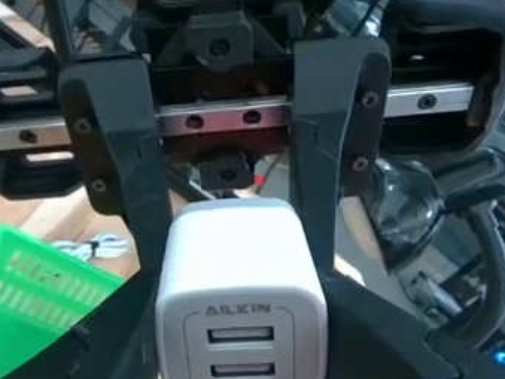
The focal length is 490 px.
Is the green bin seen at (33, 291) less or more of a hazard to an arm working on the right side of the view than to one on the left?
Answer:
Less.
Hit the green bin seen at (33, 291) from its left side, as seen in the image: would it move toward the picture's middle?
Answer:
Yes.
